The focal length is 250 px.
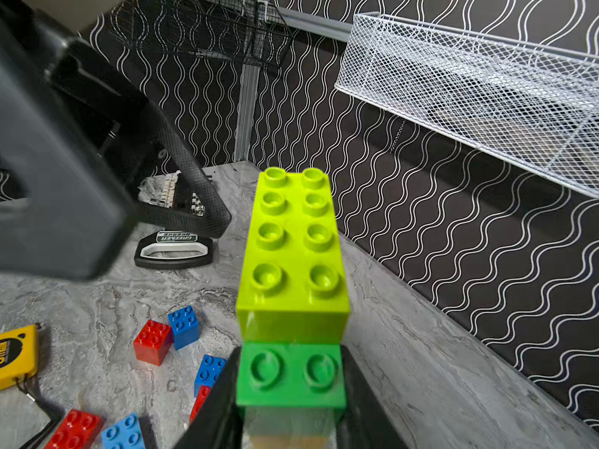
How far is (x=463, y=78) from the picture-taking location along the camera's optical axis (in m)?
0.376

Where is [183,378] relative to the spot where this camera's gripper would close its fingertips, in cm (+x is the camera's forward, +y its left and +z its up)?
(22.5, 14.6, -13.5)

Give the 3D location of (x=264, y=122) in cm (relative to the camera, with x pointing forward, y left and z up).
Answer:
(79.2, 11.2, 30.2)

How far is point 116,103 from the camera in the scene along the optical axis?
119mm

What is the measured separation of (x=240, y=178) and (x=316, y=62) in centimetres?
34.9

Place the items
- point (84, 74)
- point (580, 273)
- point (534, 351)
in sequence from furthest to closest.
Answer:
1. point (534, 351)
2. point (580, 273)
3. point (84, 74)

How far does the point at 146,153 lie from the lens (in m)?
0.137

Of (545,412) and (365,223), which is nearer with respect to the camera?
(545,412)

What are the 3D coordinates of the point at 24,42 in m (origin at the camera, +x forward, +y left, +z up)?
(0.086, 0.099, 0.061)

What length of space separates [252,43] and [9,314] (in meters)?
0.722

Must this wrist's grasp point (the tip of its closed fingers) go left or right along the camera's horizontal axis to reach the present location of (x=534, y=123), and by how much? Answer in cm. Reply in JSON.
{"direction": "right", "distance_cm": 30.5}

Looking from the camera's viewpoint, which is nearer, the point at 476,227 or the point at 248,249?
the point at 248,249

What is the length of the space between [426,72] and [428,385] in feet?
1.506

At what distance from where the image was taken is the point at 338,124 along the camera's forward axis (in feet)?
2.065

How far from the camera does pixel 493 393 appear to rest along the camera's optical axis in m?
0.426

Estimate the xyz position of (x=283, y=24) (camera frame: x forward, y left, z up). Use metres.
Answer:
(0.644, 0.043, 0.486)

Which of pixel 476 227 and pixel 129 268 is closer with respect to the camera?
pixel 129 268

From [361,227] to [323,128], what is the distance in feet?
0.857

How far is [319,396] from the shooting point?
0.071 metres

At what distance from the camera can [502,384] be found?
1.452ft

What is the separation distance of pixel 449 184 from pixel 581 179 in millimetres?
217

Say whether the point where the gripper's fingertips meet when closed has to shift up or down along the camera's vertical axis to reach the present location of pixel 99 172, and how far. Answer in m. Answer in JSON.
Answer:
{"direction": "up", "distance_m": 0.058}

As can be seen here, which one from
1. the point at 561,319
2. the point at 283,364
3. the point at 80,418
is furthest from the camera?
the point at 561,319

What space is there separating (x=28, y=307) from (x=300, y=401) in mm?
456

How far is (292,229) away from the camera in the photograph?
90mm

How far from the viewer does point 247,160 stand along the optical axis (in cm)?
87.8

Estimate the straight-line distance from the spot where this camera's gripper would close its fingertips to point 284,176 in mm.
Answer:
70
